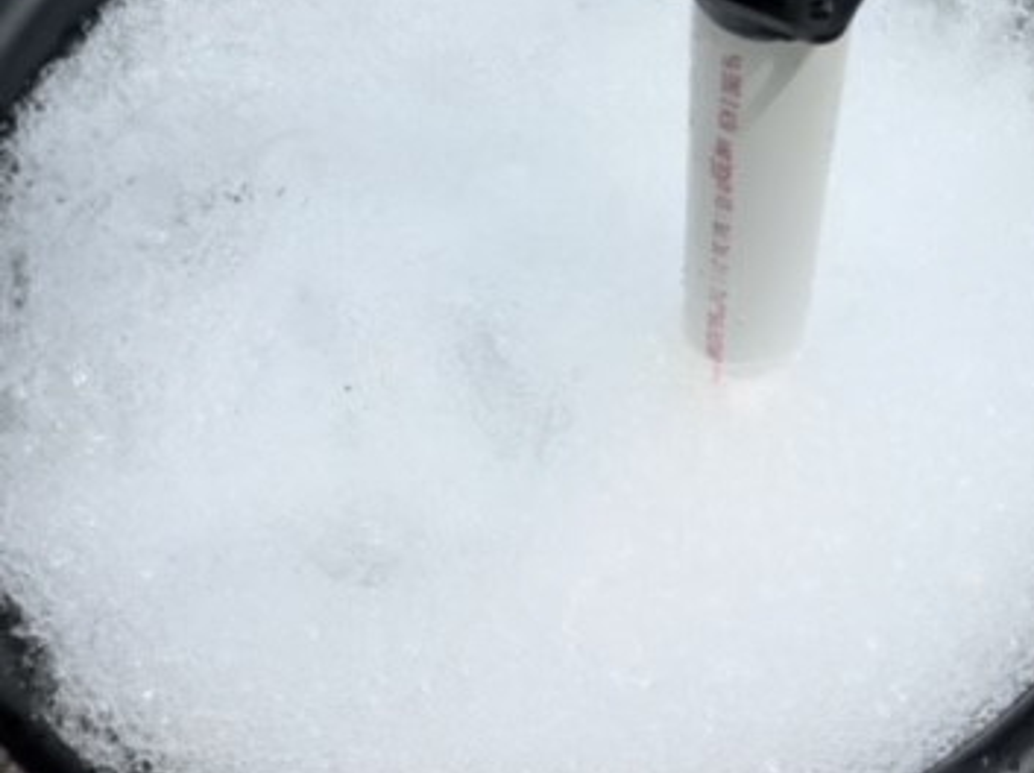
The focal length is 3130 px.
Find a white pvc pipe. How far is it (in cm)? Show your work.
Pixel: (757, 191)
Endpoints: (742, 373), (765, 39)
Size in pixels = sqrt((765 - 742)**2 + (373 - 39)**2) = 335 px
Real size ~ 12.8 cm
Depth = focal length * real size / size in pixels = 3130 * 12.8 / 335 = 119.6 cm
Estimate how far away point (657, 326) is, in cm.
140.0
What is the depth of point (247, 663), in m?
1.308
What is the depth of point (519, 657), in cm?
131.2
